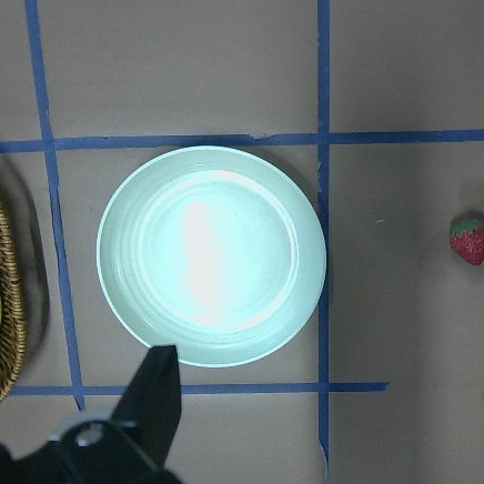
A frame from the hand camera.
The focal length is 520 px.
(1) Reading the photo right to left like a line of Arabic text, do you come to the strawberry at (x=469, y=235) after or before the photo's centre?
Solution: before
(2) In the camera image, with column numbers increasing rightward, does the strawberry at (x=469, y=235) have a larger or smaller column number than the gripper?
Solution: larger
